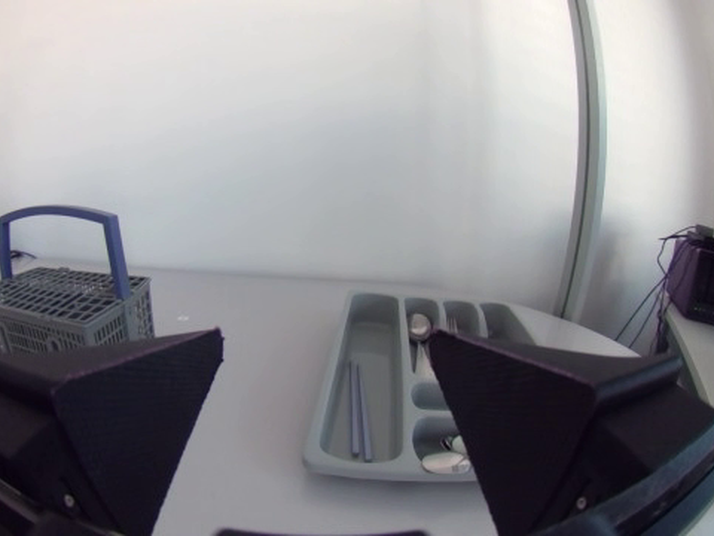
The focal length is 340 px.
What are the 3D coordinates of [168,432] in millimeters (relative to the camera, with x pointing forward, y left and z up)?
(65, 44, -40)

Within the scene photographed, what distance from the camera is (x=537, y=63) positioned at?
71.7 centimetres

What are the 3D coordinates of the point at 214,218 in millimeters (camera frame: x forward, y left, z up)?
(759, 341, 119)

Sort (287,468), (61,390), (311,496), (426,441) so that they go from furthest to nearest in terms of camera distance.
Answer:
(426,441) → (287,468) → (311,496) → (61,390)

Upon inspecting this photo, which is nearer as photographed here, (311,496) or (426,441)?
(311,496)

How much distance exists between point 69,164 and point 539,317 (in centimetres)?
126.4

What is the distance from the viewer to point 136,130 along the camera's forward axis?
2.212ft

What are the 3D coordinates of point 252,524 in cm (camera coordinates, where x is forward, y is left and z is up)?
(19.5, 7.4, -19.8)

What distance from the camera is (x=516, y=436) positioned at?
0.060 meters

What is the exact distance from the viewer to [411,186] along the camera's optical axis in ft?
2.571

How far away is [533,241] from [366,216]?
1.563ft

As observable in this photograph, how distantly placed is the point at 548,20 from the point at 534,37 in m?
0.107

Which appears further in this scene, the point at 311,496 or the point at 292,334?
the point at 292,334

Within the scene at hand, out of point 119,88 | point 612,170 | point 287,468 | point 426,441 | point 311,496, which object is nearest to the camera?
point 311,496

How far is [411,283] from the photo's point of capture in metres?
0.849

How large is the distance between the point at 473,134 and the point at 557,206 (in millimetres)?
327

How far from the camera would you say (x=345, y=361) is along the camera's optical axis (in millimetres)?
446

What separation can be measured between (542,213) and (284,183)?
2.263 feet

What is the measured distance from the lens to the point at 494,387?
0.231ft

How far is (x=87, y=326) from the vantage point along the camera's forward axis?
22.6cm

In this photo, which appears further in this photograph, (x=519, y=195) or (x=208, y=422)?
(x=519, y=195)

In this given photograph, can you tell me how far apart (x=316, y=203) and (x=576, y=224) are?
59.5 centimetres

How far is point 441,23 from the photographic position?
26.53 inches
